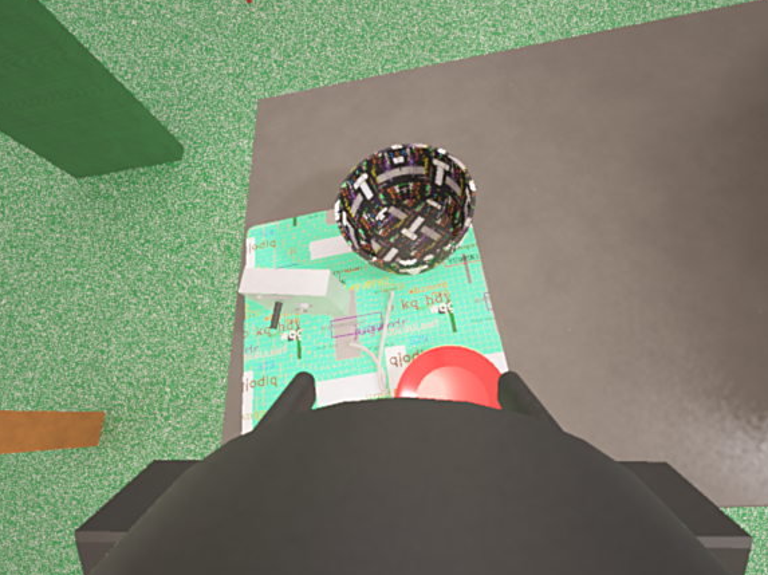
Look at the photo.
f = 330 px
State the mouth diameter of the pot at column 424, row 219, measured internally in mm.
Roughly 163 mm.
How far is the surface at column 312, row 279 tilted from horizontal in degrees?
Roughly 0 deg.
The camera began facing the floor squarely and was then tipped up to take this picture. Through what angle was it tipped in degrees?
Roughly 24 deg.
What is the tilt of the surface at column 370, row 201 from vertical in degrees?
Roughly 22 deg.
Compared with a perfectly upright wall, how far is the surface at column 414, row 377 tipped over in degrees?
Roughly 59 deg.
